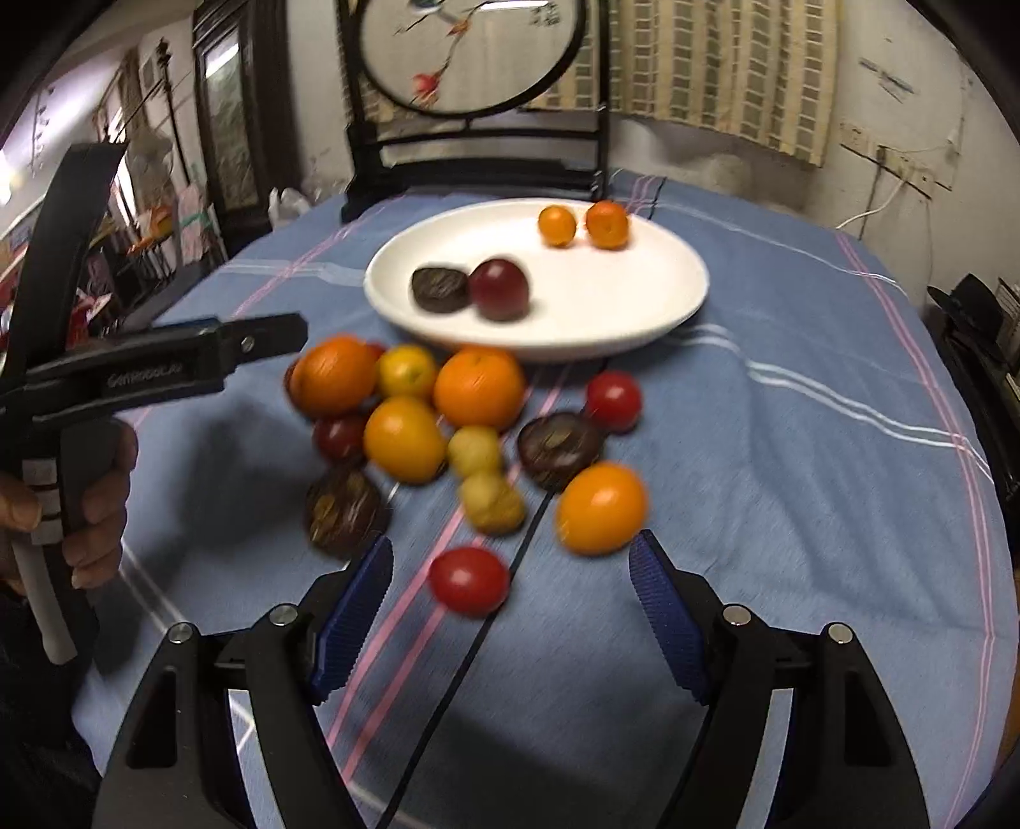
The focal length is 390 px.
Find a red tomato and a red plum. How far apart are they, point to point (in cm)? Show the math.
Red tomato: pixel (469, 579), depth: about 13.4 cm
Red plum: pixel (499, 289), depth: about 23.4 cm
Gap across the image: about 14.3 cm
Depth gap = 23.4 - 13.4 = 10.0 cm
Straight-line distance = sqrt(gap across the image^2 + depth gap^2) = sqrt(14.3^2 + 10.0^2) = 17.4 cm
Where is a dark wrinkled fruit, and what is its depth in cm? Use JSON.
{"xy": [438, 289], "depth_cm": 25.2}
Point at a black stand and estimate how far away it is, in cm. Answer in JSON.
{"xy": [475, 173], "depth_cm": 43.1}
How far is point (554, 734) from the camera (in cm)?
11.2
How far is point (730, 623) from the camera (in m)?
0.068
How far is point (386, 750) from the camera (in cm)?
10.7
